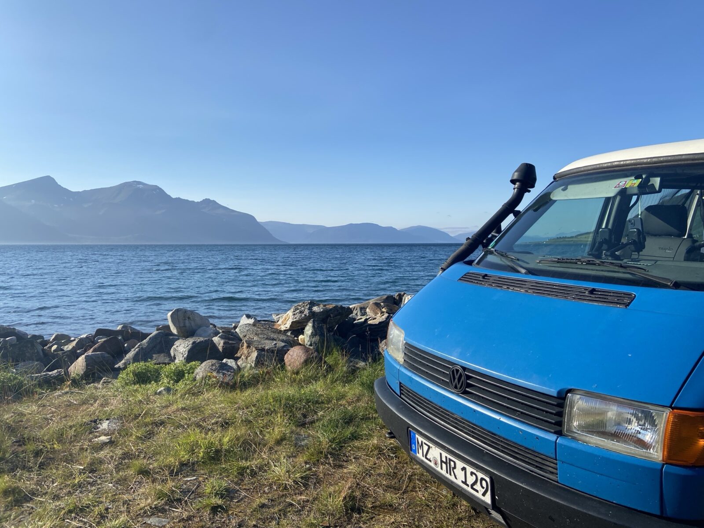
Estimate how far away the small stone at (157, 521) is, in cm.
300.3
